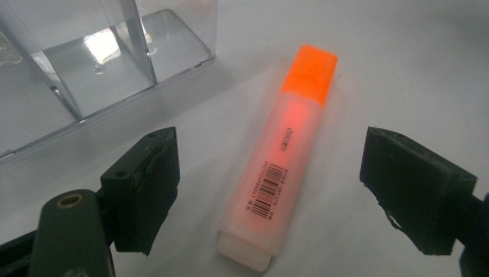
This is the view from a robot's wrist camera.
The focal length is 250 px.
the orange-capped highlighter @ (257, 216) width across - 0.9 in.
